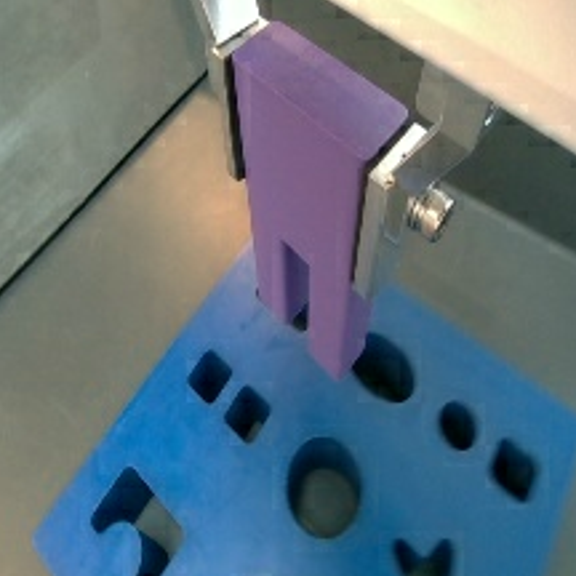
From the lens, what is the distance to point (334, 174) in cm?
11.8

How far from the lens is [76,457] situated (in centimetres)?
29.9

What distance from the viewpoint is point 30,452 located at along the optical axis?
304mm

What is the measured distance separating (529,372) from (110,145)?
405mm

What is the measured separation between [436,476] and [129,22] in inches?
17.01

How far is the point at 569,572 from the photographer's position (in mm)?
245

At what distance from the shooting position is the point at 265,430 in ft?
0.808

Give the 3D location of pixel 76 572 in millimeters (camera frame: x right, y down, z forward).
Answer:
(-115, 115, 221)

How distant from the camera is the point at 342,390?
9.95 inches

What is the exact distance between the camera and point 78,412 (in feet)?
1.031

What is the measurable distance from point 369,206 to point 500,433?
6.87 inches

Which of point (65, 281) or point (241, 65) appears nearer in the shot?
point (241, 65)

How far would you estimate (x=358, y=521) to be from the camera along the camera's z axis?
0.221m

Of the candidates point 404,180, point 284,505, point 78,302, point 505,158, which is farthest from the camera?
point 78,302

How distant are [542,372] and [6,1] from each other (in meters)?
0.505

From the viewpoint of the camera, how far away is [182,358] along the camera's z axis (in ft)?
0.890

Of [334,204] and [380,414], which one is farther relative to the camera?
[380,414]

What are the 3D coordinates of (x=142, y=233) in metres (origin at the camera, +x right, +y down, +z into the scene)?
(-0.135, -0.038, 0.386)

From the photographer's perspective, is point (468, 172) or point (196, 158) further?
point (196, 158)

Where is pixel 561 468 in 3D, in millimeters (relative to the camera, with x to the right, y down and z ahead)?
(148, 73, 223)

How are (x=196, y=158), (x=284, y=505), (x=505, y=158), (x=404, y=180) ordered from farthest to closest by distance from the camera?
(x=196, y=158) → (x=505, y=158) → (x=284, y=505) → (x=404, y=180)

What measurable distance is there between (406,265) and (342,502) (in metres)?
0.158

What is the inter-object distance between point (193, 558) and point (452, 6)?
22.1cm
